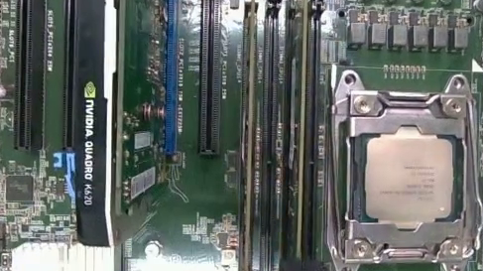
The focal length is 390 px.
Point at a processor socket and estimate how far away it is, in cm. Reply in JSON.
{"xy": [404, 171], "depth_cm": 18.8}
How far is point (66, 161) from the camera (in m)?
0.17
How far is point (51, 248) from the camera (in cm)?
17.4
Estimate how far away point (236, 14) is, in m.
0.19
